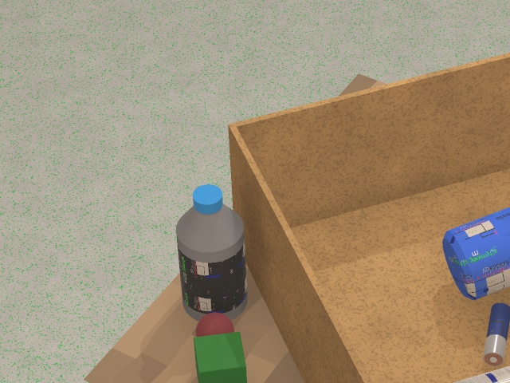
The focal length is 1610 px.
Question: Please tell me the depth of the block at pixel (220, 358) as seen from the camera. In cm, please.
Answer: 160 centimetres

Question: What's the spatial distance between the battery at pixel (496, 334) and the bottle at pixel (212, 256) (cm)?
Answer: 30 centimetres

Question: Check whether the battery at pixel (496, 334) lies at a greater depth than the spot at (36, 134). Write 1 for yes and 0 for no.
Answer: 0

